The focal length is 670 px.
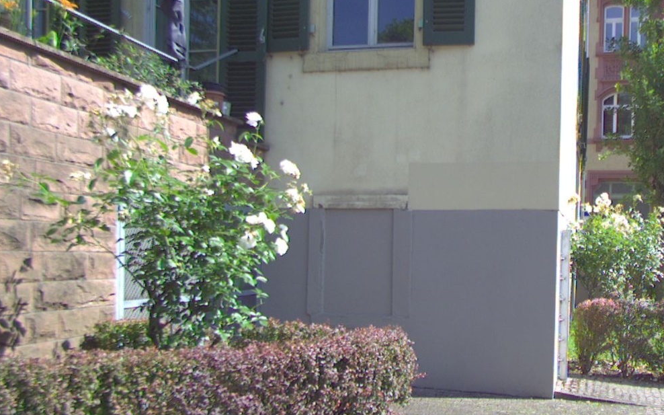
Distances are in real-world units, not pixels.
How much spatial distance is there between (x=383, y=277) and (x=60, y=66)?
328 centimetres

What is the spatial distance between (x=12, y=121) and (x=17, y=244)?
69cm

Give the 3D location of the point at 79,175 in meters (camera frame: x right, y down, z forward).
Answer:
(-1.36, -0.15, 3.99)

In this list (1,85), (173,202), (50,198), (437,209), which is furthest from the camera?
(437,209)

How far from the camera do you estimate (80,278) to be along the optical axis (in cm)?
462

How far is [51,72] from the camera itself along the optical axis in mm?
4574

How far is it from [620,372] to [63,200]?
5734 millimetres

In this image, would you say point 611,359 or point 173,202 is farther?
point 611,359

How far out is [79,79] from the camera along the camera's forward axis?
479 cm

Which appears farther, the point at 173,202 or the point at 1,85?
the point at 1,85

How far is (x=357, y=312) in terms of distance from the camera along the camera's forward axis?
21.8ft

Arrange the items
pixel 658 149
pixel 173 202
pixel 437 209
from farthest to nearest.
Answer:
1. pixel 658 149
2. pixel 437 209
3. pixel 173 202

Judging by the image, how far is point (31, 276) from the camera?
431cm

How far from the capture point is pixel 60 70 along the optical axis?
15.3 ft

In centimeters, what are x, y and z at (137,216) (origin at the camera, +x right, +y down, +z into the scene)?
(-100, 6, 370)

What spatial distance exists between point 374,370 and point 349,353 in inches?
11.8

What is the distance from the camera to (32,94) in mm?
4419

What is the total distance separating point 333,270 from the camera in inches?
267

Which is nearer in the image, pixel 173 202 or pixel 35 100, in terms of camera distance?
pixel 173 202

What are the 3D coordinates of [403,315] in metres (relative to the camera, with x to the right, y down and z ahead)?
(0.71, 1.02, 6.45)

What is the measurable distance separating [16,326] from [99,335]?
0.59 meters

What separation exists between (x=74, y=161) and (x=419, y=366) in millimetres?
3473

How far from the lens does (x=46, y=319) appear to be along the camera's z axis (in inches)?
172
